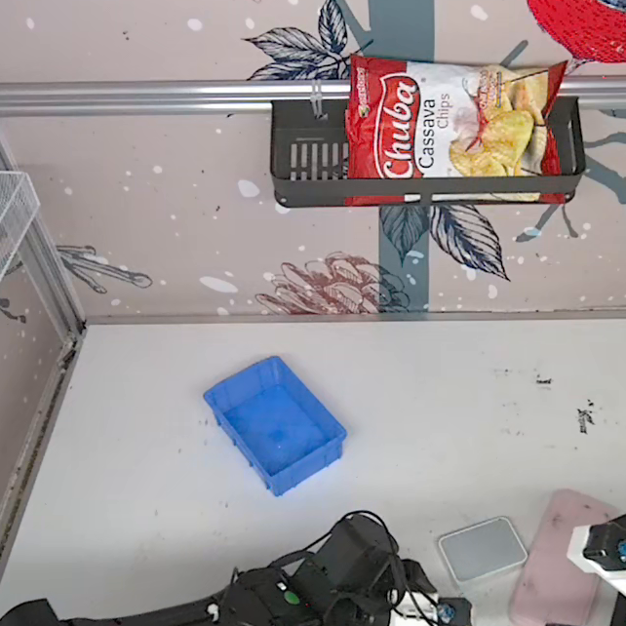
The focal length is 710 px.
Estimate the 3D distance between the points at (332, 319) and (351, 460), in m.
0.318
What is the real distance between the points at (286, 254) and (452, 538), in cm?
54.2
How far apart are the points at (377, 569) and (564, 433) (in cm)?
50.3
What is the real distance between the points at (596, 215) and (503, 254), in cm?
15.9
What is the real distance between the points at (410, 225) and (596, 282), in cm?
34.2
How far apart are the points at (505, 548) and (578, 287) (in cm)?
52.0
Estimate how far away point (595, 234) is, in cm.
116.4
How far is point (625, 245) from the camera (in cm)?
117.9
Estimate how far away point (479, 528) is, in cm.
95.3
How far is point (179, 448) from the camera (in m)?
1.064
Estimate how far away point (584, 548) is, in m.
0.588
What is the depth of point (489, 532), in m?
0.950
